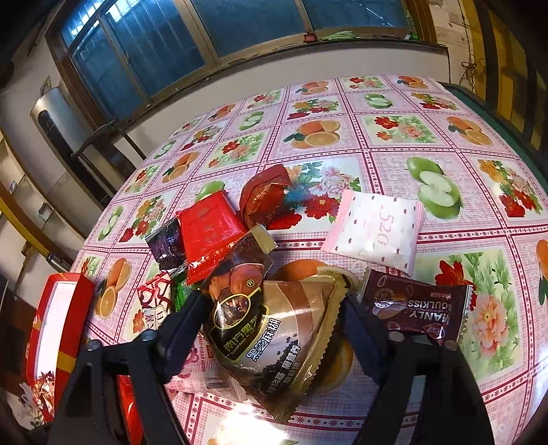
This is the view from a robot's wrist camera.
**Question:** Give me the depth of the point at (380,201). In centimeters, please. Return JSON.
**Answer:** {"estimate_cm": 13.3}

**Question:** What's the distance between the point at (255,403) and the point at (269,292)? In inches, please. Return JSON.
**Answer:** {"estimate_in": 3.0}

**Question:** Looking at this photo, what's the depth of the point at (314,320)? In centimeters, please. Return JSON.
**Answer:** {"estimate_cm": 9.0}

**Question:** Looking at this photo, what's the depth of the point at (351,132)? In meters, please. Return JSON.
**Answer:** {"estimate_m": 0.238}

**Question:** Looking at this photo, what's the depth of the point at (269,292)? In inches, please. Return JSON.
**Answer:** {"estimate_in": 4.0}

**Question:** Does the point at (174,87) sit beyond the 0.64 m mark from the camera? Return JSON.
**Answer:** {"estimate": true}

